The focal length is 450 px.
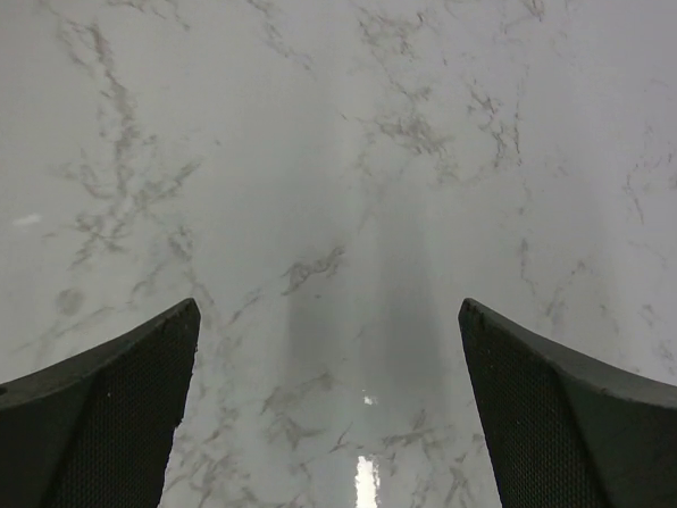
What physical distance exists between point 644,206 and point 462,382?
0.142 metres

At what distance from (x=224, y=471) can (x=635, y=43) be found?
33.4cm

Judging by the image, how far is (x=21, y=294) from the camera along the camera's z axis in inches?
8.61

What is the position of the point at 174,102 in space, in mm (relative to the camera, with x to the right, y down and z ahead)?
(-93, -85, 248)

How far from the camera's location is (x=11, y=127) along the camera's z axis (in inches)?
9.44

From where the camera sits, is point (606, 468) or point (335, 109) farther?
point (335, 109)

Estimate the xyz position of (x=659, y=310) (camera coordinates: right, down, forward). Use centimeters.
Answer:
(16.7, 2.9, 23.0)

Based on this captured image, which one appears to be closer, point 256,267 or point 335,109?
point 256,267

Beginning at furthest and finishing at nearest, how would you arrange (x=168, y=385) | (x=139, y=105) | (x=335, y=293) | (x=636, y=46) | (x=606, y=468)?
1. (x=636, y=46)
2. (x=139, y=105)
3. (x=335, y=293)
4. (x=168, y=385)
5. (x=606, y=468)

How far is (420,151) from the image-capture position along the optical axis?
9.70 inches

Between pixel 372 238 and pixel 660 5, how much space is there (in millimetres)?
241

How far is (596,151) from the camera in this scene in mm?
251

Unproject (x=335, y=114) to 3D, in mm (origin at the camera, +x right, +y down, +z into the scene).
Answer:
(-2, -79, 250)

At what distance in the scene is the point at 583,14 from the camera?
0.898 ft

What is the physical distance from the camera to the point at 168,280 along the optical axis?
8.80 inches

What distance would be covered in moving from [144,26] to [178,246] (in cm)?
13.8

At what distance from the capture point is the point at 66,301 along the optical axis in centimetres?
21.9

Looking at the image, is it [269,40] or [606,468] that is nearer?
[606,468]

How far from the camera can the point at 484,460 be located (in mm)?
209

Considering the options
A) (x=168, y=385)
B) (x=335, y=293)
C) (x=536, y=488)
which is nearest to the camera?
(x=536, y=488)

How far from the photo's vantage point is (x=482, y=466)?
20.9cm

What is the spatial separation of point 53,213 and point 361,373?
18.0cm

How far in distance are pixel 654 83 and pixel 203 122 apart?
0.266 metres
